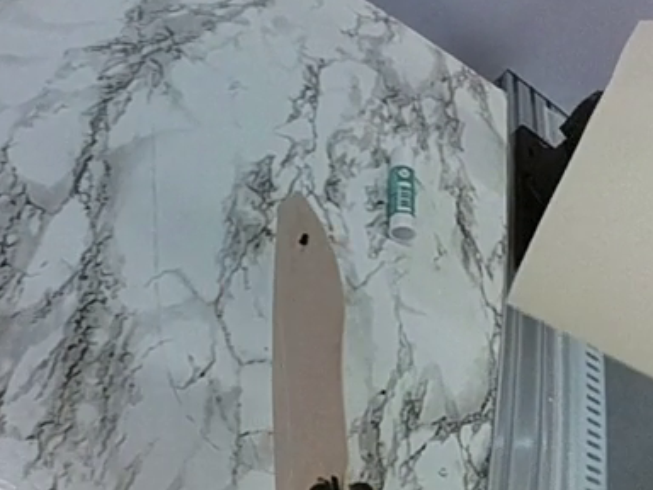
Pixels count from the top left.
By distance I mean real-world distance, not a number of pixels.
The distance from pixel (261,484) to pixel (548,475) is 0.220 m.
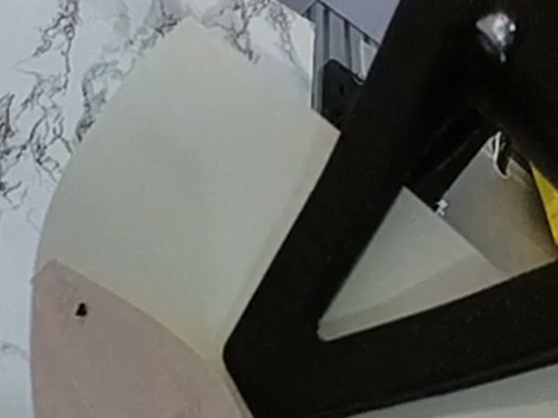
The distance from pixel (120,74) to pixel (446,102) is 0.346 m.
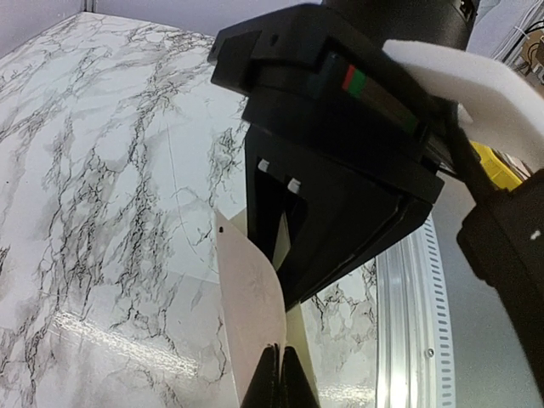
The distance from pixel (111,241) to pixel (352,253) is 0.231 m.
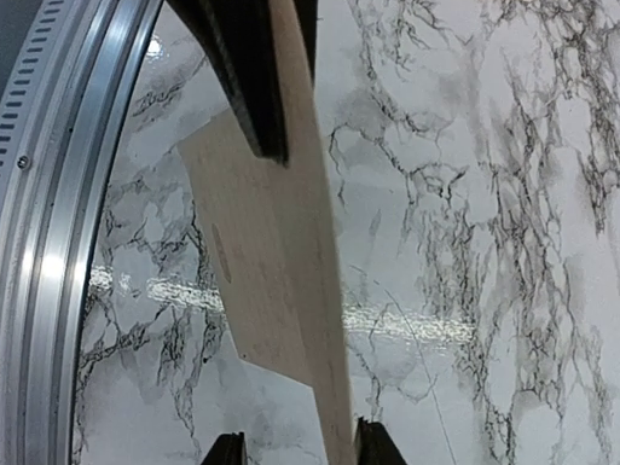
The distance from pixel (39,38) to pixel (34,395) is 0.300 m.
